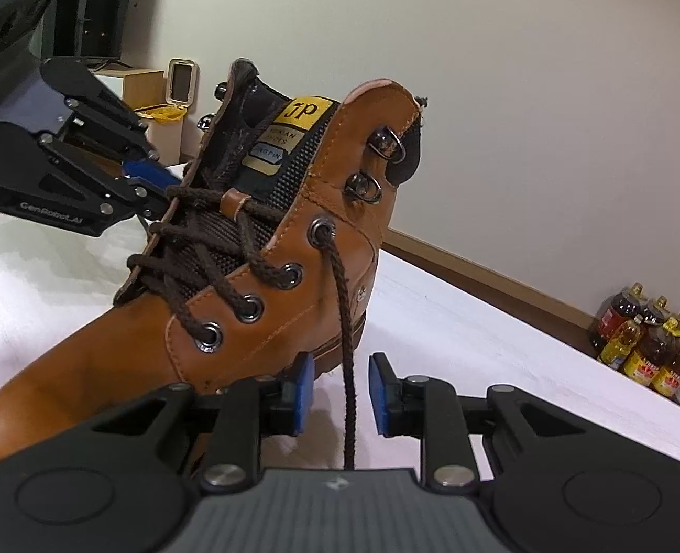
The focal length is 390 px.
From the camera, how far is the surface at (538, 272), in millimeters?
1593 millimeters
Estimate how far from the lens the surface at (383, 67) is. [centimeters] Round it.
154 centimeters
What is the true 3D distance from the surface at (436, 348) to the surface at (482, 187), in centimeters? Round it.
145 centimeters
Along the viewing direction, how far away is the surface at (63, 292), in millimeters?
246 millimeters
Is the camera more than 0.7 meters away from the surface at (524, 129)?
yes
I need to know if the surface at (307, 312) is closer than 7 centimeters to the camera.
no
